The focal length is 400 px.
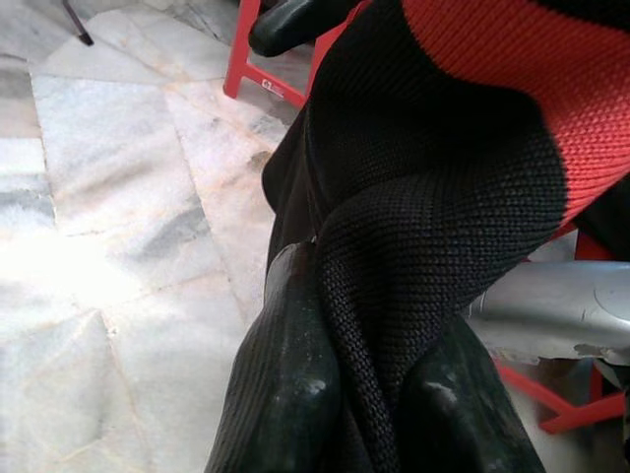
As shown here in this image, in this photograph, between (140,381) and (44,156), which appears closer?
(140,381)

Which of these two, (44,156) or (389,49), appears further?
(44,156)

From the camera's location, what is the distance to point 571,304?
1.027 feet

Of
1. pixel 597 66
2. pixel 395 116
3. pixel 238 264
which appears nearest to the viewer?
pixel 597 66

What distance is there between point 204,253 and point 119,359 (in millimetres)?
284

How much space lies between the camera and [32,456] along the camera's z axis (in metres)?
0.686

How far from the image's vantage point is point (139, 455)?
2.378ft

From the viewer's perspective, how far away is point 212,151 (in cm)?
109.2

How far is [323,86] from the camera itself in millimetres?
81

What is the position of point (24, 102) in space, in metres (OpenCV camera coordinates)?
(-0.764, -0.341, 1.016)

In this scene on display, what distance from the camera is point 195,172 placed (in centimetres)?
104.4

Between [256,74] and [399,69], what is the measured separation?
3.815 ft

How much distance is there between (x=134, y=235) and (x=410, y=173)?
0.960 metres

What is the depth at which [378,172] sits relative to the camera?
0.076 m

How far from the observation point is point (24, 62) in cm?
107.9

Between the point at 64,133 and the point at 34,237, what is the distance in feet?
0.983

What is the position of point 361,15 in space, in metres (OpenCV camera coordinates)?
(0.007, -0.038, 0.069)

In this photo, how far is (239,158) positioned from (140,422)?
2.238 feet

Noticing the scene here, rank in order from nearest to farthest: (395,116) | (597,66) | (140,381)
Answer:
(597,66)
(395,116)
(140,381)

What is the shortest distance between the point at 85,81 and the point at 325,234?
129.6 centimetres

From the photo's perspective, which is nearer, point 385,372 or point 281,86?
point 385,372

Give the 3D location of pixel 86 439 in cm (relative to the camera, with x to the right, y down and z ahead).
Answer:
(-42.5, 37.2, 71.5)

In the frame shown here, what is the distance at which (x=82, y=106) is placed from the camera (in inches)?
41.51
